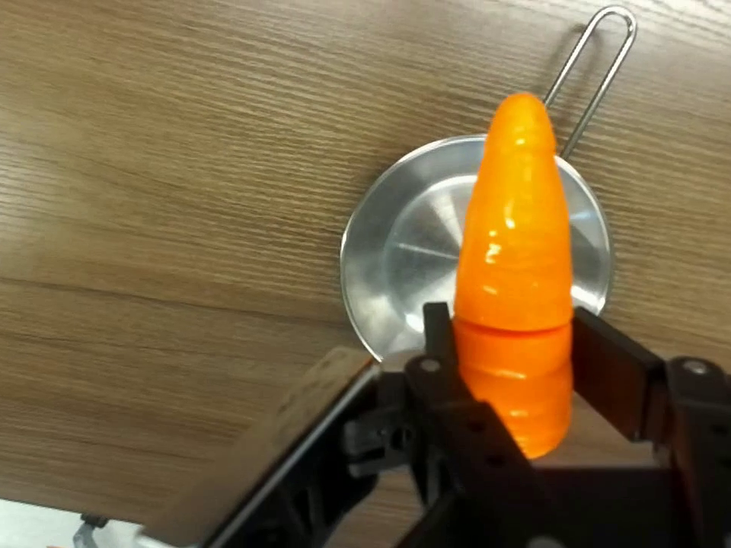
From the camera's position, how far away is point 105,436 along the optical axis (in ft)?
1.12

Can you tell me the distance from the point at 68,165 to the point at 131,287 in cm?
7.1

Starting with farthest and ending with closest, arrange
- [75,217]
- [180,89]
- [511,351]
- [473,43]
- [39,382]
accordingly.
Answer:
1. [39,382]
2. [75,217]
3. [180,89]
4. [473,43]
5. [511,351]

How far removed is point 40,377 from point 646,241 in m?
0.35

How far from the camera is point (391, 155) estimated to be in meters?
0.29

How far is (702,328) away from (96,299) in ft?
1.11

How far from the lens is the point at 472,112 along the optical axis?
27.9 cm

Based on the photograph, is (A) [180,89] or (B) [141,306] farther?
(B) [141,306]

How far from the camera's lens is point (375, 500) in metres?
0.34

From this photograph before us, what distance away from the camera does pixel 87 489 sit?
0.35 metres

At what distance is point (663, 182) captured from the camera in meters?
0.28

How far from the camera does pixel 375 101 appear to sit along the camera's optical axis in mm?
282

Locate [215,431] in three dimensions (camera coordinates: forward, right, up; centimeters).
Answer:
(33.6, -8.7, -9.2)

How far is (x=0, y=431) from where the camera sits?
0.35 m

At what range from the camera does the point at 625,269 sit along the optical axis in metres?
0.29

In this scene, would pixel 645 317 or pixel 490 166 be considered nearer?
pixel 490 166

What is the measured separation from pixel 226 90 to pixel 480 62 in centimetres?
12.7

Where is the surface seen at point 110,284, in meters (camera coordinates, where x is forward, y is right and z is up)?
(0.319, -0.139, -0.006)

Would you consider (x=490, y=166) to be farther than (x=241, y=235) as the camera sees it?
No

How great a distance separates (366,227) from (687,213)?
169mm

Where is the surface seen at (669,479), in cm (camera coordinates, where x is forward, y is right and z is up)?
(8.4, 4.8, -3.2)

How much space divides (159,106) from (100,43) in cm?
3.9

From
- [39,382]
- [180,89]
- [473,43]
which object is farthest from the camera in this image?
[39,382]
